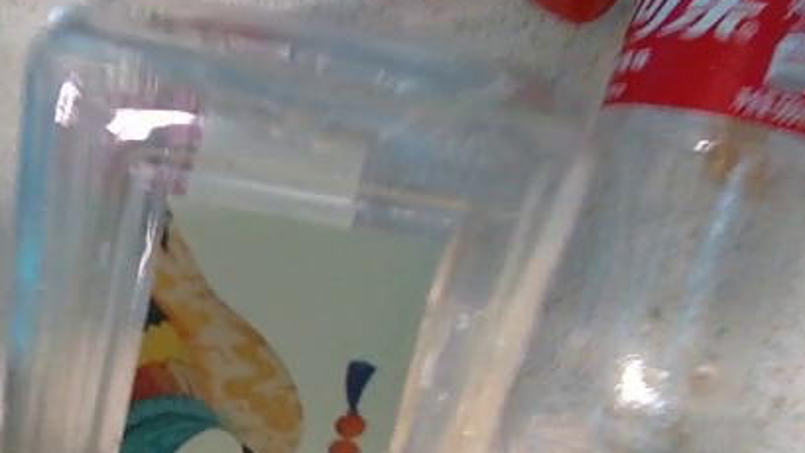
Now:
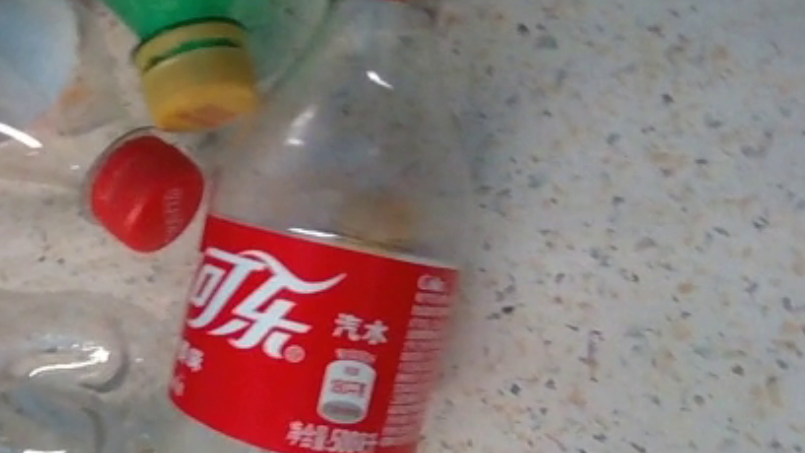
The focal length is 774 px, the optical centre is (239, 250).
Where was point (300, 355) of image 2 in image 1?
[754, 29]
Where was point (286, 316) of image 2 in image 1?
out of view
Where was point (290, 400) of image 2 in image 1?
[739, 70]
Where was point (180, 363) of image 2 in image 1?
[620, 74]
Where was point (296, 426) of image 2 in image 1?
[743, 92]
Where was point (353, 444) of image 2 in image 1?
[798, 111]
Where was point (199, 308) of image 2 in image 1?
[647, 19]
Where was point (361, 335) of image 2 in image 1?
out of view
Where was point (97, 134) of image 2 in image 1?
out of view
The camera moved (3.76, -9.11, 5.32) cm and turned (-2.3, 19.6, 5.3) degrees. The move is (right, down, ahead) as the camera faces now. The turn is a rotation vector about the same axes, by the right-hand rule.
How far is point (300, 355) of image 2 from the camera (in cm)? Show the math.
Match in image 1: (754, 29)
Lens distortion: too large to triangulate
Depth by eye ~ 16.0 cm
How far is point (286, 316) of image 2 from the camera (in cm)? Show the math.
Match in image 1: out of view, so can't triangulate
Depth by eye ~ 16.0 cm
